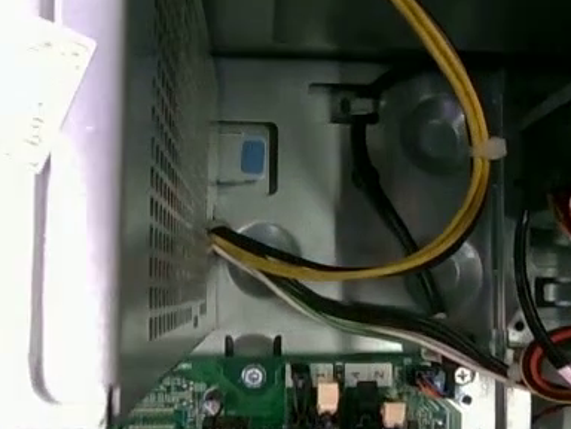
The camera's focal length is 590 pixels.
Depth to the green motherboard at pixel (x=228, y=422), please. In cm, please. Leave out the unit.
Answer:
19.5
If you stretched a string from the green motherboard at pixel (x=228, y=422) straight to point (x=130, y=3), how long would it be in cm? Leave out the unit.
Answer:
15.9
Estimate how far point (x=507, y=294) lies from point (x=400, y=280) in the physical scene. In cm, please. Leave out the unit.
Answer:
4.0
I'm wondering how far point (x=20, y=183) is from point (x=500, y=250). In cm, please. Leave out the unit.
Answer:
18.8
Give me the direct distance from point (x=290, y=70) to point (x=504, y=388). In cm, please. Leave out the unit.
Answer:
14.1
